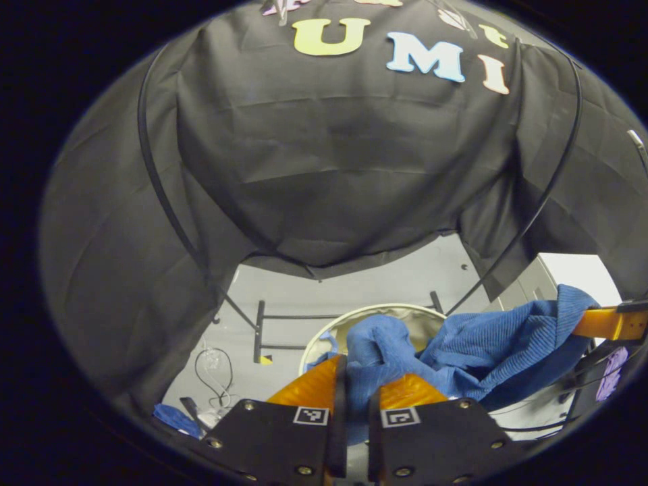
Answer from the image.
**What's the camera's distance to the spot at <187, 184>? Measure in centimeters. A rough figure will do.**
~73 centimeters.

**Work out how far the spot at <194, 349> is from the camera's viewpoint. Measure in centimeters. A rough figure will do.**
~81 centimeters.

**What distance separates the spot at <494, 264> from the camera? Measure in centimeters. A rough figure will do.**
~55 centimeters.

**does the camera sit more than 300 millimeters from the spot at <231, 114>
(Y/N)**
Y.

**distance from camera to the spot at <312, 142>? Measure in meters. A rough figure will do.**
~0.71 meters.

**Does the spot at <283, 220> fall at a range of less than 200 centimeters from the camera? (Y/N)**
Y.

